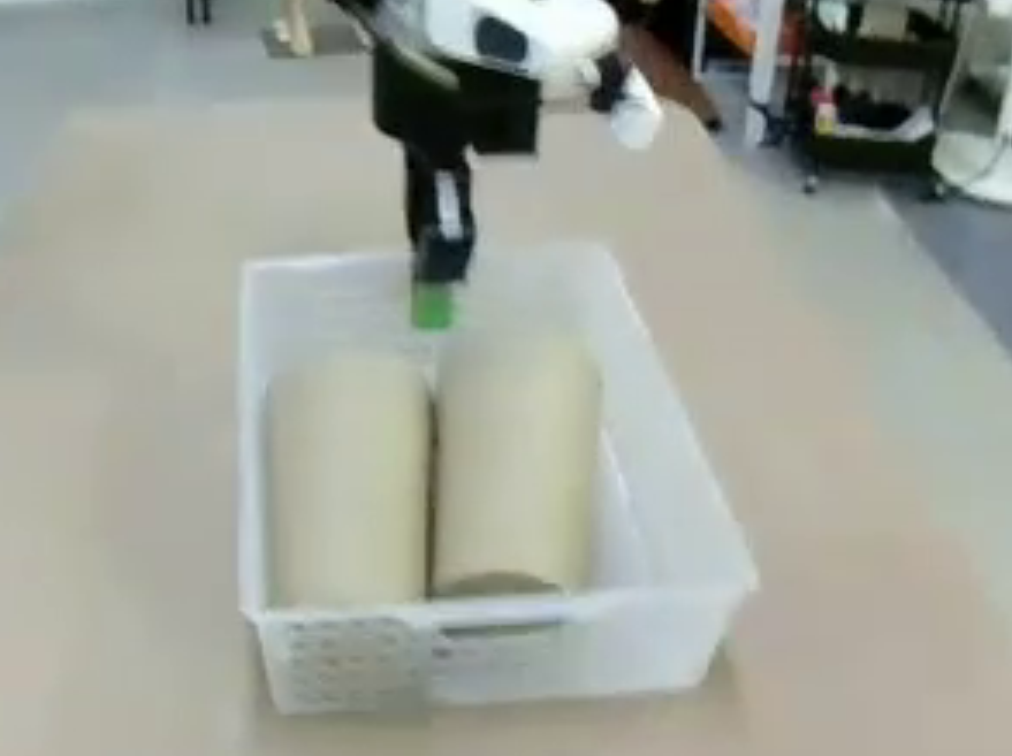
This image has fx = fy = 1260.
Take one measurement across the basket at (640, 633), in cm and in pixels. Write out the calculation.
Real span ≈ 21.1 cm
Opposite edges: (240, 491), (706, 462)
Span in pixels = √((706 - 240)² + (491 - 462)²) = 467 px
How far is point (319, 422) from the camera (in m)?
0.571
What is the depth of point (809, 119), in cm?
288.3
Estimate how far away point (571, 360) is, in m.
0.601
